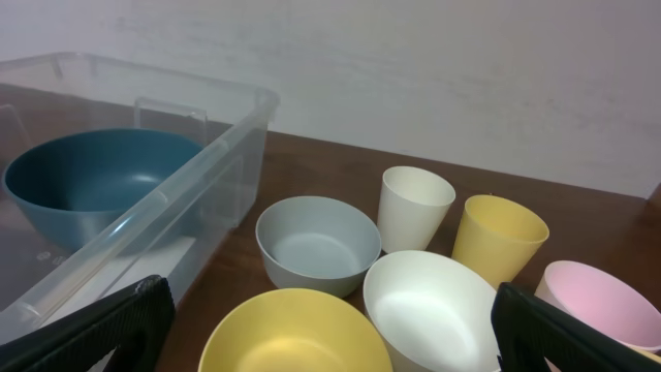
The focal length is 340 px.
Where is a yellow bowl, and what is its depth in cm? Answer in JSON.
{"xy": [294, 331], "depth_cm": 26.2}
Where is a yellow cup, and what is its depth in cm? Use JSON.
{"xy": [494, 246], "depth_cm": 29.8}
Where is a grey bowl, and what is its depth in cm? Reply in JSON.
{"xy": [317, 236], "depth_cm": 38.0}
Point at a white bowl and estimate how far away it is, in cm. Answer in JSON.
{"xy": [428, 296], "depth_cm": 31.9}
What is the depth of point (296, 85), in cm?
57.6
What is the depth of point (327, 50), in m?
0.542
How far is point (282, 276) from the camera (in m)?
0.290
